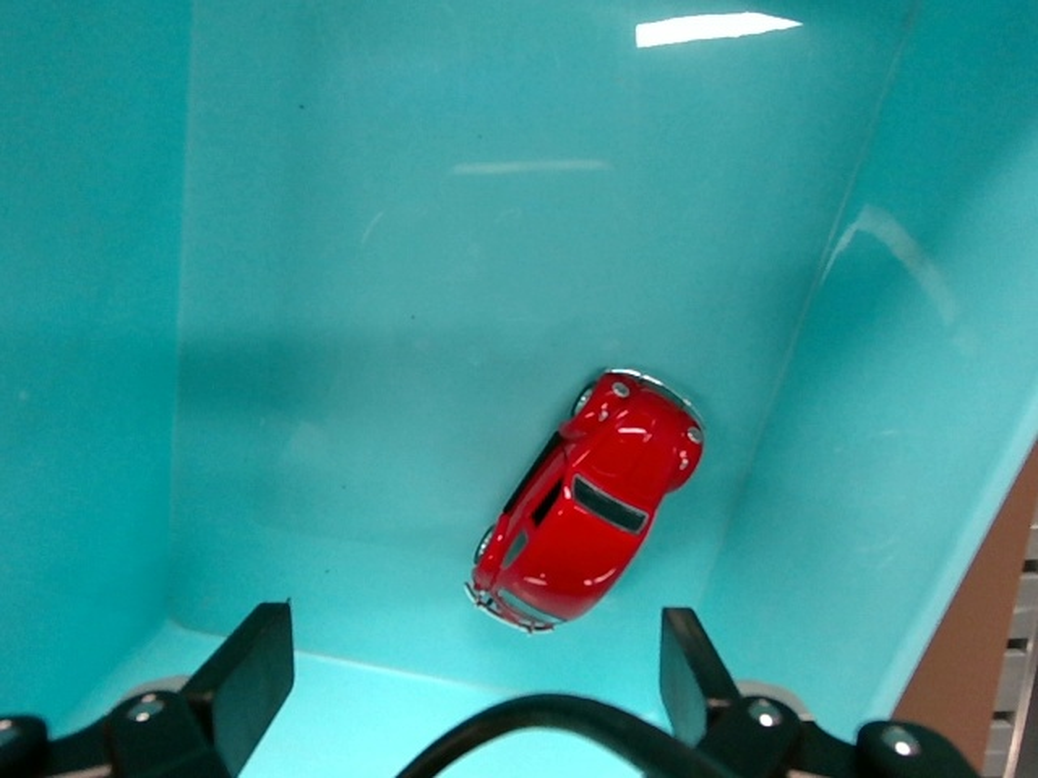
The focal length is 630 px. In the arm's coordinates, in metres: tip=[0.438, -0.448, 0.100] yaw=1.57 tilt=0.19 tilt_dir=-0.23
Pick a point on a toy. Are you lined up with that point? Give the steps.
Toy: pixel (591, 504)
Spot straight below the gripper: (502, 477)
Error right in the image ≈ 0.032 m
Error up in the image ≈ 0.002 m
Image right, in the arm's axes = (cos(yaw), sin(yaw)) = (cos(1.57), sin(1.57)) = (0.001, 1.000)
Image up, in the arm's axes = (-sin(yaw), cos(yaw)) = (-1.000, 0.001)
Move = error right · image right + error up · image up = 0.032 · (0.001, 1.000) + 0.002 · (-1.000, 0.001) = (-0.002, 0.032) m
Target = tip + move = (0.438, -0.448) + (-0.002, 0.032) = (0.436, -0.416) m
Length of the move = √((-0.002)² + 0.032²) = 0.032 m
Lined up (within 0.02 m)? 0.032 ≥ 0.02, so no
